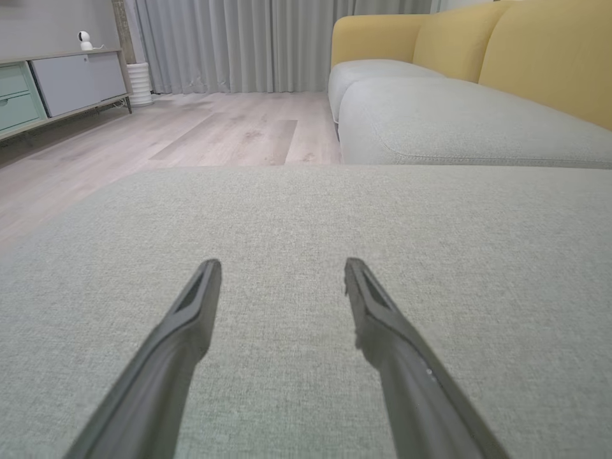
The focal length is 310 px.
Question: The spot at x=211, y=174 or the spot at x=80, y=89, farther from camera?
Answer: spot at x=80, y=89

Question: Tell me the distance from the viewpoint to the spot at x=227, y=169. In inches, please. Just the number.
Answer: 17.3

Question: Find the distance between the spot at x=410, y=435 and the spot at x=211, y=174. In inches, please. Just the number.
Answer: 15.8

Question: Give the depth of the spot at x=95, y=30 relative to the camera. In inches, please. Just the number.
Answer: 96.1

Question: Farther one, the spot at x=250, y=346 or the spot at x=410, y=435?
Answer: spot at x=250, y=346

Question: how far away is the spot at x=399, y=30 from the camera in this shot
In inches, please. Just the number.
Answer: 95.5

